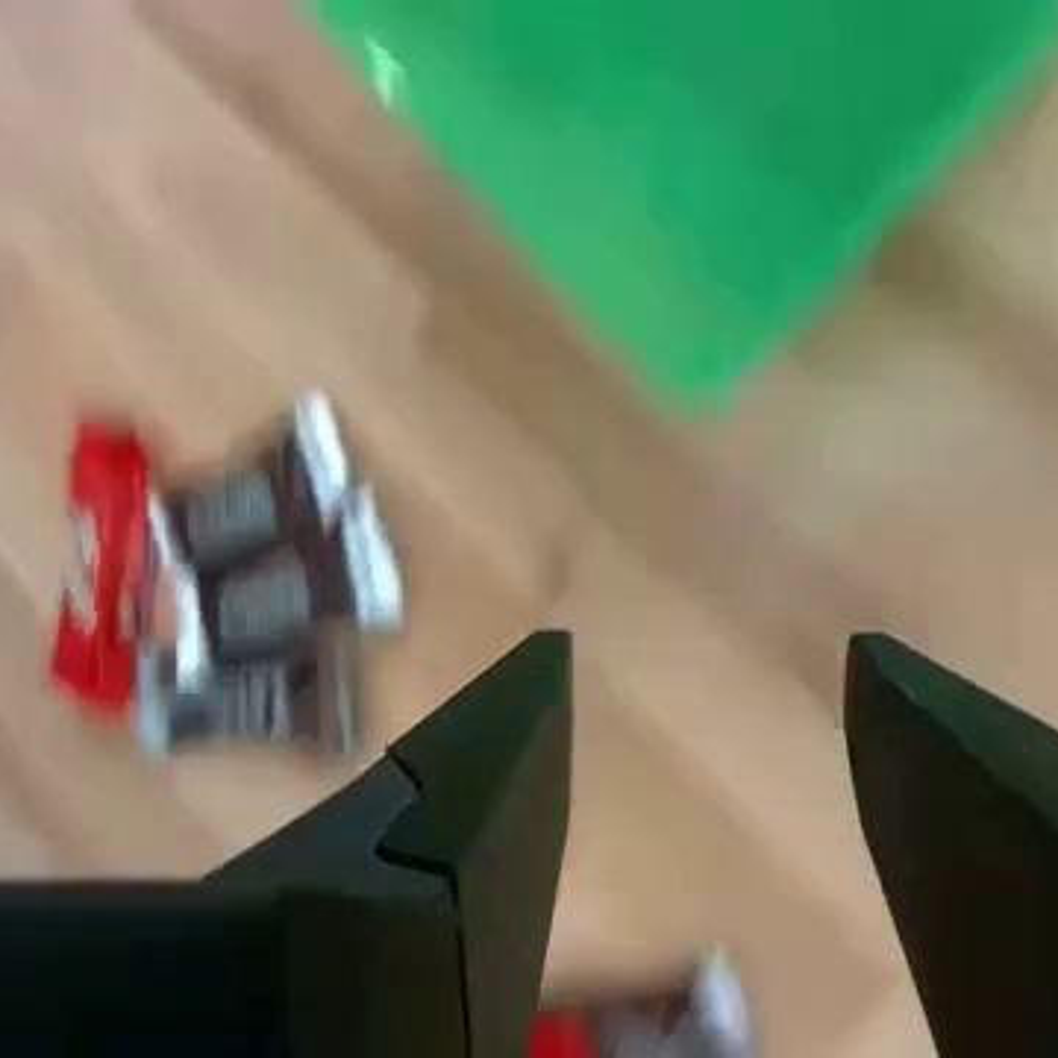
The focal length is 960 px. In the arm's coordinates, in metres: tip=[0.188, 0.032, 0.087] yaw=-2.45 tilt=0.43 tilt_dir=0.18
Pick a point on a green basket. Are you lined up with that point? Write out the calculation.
Green basket: pixel (774, 89)
Where the gripper would land: (873, 546)
Offset right in the image ≈ -0.018 m
Offset up in the image ≈ 0.086 m
Image right, in the arm's axes = (cos(yaw), sin(yaw)) = (cos(-2.45), sin(-2.45)) = (-0.770, -0.638)
Image up, in the arm's axes = (-sin(yaw), cos(yaw)) = (0.638, -0.770)
Move = offset right × image right + offset up × image up = -0.018 × (-0.770, -0.638) + 0.086 × (0.638, -0.770) = (0.069, -0.055) m
New position = tip + move = (0.188, 0.032) + (0.069, -0.055) = (0.257, -0.023) m
Distance to move = √(0.069² + (-0.055)²) = 0.088 m
Lined up (within 0.02 m)? 0.088 ≥ 0.02, so no
